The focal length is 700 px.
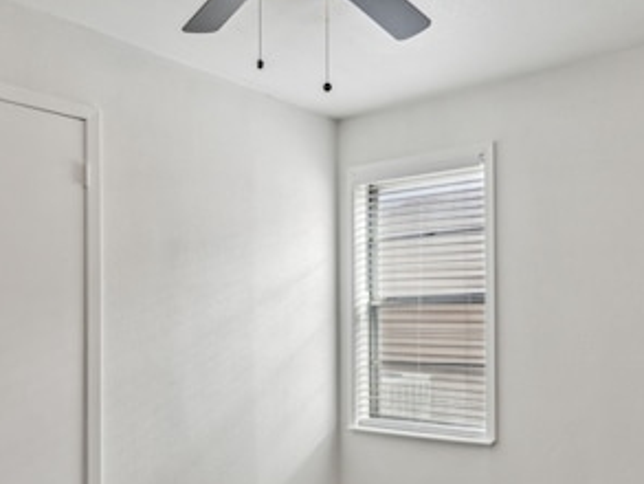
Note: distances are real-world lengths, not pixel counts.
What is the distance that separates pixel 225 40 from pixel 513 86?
4.90 feet

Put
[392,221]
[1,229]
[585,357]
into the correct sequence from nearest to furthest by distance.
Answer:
[1,229] < [585,357] < [392,221]

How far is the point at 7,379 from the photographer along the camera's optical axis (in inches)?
106

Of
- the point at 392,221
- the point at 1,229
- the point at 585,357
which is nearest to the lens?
the point at 1,229

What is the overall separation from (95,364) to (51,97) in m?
1.12

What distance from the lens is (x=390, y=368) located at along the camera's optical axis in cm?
416

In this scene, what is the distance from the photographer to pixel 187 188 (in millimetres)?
3488

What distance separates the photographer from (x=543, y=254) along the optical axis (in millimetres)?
3492

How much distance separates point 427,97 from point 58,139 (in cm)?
201

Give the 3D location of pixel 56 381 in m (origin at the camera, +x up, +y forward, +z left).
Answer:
(-0.58, 2.85, 1.10)

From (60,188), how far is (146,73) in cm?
74

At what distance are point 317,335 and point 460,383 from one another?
0.90m

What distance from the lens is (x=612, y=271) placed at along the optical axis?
3267 mm

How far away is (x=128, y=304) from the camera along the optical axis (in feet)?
10.4

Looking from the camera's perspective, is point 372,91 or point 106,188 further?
point 372,91

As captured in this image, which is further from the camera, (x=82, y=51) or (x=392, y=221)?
(x=392, y=221)

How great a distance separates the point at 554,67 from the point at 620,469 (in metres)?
1.97

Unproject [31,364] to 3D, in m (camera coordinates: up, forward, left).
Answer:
(-0.50, 2.78, 1.16)

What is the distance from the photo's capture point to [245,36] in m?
3.17

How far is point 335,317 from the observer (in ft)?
14.1

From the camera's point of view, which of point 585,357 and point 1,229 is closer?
point 1,229

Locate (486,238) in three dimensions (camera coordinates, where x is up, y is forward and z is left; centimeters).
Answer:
(1, 370, -88)

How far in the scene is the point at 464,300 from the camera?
12.5 feet
